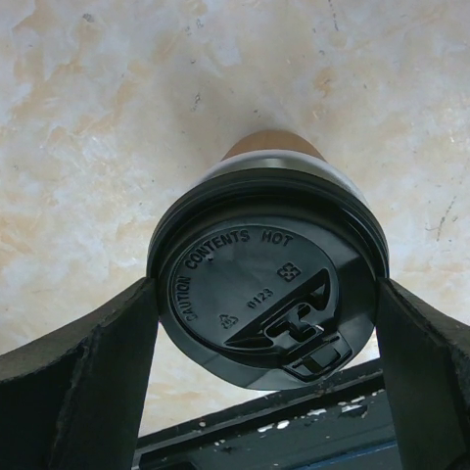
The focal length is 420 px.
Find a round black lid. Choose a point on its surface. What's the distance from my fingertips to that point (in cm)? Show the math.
Where the fingertips would meet: pixel (267, 290), depth ≈ 14.9 cm
Round black lid: pixel (268, 284), depth ≈ 14.4 cm
Ahead = object depth - fingertip depth = 14.4 - 14.9 = -0.5 cm
Right of the fingertips ≈ 0.0 cm
Down from the fingertips ≈ -0.3 cm
Straight-line distance = sqrt(ahead^2 + right^2 + down^2) = sqrt((-0.5)^2 + 0.0^2 + (-0.3)^2) = 0.6 cm
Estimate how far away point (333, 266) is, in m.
0.139
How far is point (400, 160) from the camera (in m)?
0.256
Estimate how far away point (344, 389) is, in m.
0.350
